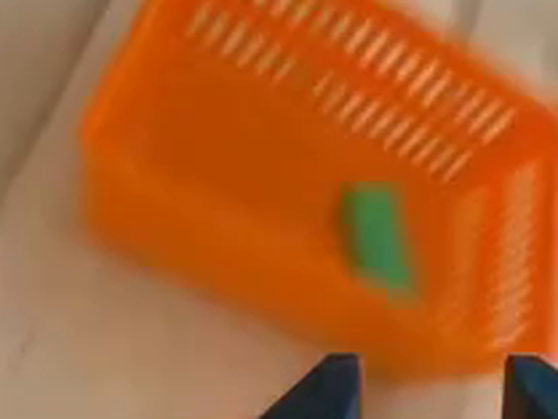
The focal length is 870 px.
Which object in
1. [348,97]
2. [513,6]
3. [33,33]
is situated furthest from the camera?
[513,6]

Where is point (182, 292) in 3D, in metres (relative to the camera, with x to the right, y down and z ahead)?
(-0.029, 0.026, 0.274)

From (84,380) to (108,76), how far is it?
0.085 meters

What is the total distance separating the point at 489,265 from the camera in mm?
301

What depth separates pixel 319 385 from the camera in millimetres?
96

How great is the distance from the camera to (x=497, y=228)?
308mm

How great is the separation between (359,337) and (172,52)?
4.73 inches

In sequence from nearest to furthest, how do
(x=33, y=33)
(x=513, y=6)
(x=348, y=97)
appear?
(x=33, y=33), (x=348, y=97), (x=513, y=6)

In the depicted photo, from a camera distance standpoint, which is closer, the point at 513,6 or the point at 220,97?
the point at 220,97

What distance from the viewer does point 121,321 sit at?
0.261 metres

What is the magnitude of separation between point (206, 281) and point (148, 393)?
0.038 m

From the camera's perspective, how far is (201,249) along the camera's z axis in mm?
248

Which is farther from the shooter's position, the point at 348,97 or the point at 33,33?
the point at 348,97

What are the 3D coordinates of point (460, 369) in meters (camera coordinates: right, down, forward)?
(0.057, 0.050, 0.265)

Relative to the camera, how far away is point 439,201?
338 mm

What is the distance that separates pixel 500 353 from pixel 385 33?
120 mm

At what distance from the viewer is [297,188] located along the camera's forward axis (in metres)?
0.313

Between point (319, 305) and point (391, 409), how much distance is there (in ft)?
0.183

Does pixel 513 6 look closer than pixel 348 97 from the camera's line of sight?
No

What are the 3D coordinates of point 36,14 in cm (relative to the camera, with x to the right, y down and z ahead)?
(-7.9, -6.4, 29.8)

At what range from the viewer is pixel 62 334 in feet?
0.823

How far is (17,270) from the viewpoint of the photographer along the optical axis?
0.254 m

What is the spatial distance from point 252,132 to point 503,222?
0.096 m
